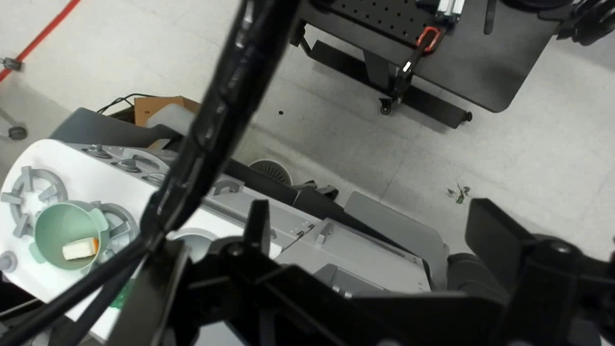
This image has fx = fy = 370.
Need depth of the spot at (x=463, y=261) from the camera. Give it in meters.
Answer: roughly 1.10 metres
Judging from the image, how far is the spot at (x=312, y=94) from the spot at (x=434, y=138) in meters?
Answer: roughly 0.51 metres
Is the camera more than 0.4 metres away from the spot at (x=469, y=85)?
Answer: yes
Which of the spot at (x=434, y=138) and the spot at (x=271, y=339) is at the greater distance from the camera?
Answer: the spot at (x=434, y=138)
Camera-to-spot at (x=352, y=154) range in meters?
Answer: roughly 1.46 metres
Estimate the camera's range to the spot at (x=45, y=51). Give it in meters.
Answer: roughly 1.73 metres
